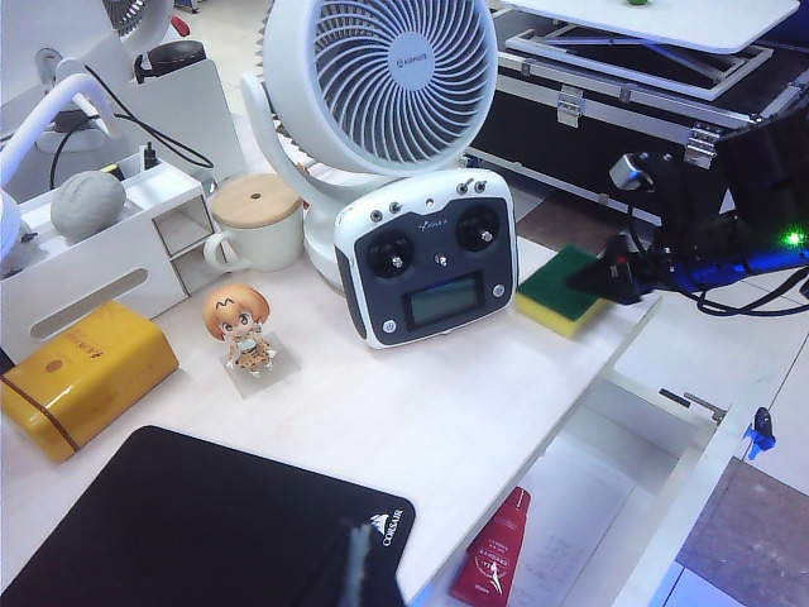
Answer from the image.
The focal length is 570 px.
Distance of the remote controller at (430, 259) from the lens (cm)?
53.3 centimeters

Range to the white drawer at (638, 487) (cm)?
61.8 centimeters

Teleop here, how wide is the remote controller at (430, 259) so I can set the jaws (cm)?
17.2 centimeters

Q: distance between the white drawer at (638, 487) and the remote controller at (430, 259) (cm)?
33.9 centimeters

